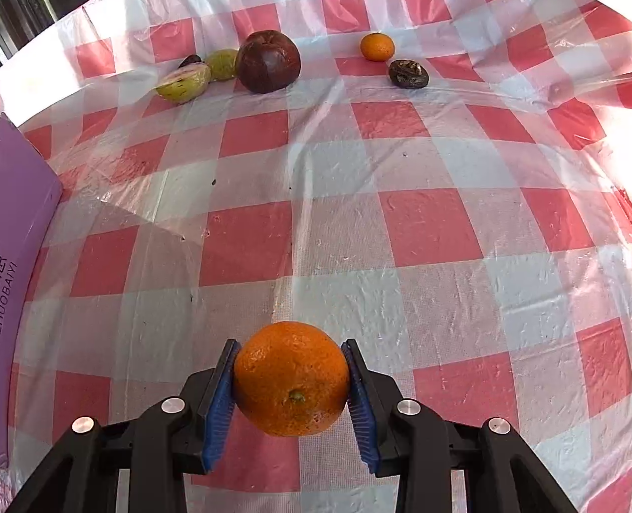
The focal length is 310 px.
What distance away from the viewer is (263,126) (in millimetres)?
243

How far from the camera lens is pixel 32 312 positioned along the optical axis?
170 mm

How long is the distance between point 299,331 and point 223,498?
0.099 meters

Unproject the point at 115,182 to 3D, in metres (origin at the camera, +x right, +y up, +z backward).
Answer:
(-0.179, 0.071, -0.231)

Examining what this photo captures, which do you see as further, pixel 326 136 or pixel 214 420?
pixel 326 136

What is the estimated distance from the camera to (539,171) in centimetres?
19.9

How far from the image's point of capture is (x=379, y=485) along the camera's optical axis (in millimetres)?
111

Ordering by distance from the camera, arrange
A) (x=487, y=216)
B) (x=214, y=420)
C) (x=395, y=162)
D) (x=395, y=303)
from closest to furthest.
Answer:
(x=214, y=420) → (x=395, y=303) → (x=487, y=216) → (x=395, y=162)

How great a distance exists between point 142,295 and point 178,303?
0.029 meters

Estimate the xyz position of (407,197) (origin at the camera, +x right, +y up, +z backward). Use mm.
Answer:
(59, 38, -191)

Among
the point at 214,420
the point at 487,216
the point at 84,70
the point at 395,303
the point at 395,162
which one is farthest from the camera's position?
the point at 84,70

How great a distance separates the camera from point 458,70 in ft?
0.944

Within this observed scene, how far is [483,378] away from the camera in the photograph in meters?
0.131

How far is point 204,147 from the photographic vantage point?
9.33 inches

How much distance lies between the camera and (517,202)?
0.184 metres

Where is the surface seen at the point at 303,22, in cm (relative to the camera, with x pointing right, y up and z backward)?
(-0.8, 29.5, -30.5)

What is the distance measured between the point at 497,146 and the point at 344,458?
9.90 inches

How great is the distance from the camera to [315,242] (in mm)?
178

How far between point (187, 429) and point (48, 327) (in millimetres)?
192

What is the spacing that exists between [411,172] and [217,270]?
0.472ft

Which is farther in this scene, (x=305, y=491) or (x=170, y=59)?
(x=170, y=59)

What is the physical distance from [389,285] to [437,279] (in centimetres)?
2.8

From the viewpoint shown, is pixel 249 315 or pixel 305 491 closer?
pixel 305 491
